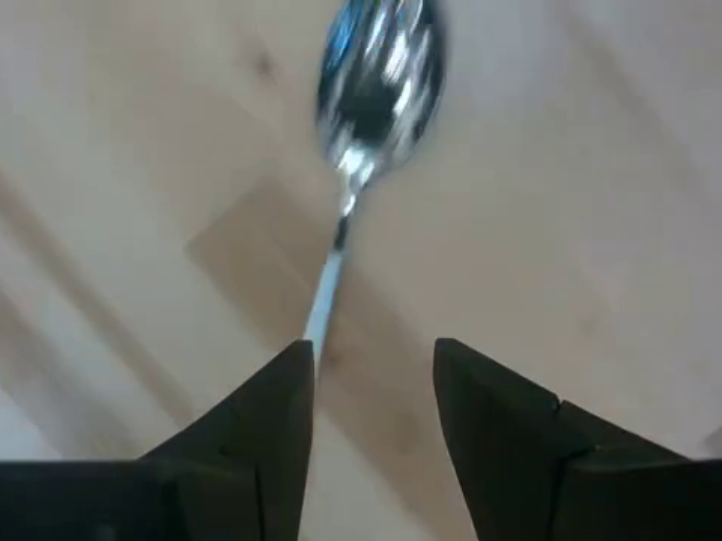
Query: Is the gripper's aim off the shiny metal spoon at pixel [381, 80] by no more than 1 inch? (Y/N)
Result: N.
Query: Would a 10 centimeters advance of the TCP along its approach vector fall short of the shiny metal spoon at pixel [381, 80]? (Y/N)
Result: N.
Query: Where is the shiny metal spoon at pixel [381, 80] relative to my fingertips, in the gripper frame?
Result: Right by 0.5 centimeters; up by 5.8 centimeters; forward by 6.0 centimeters.
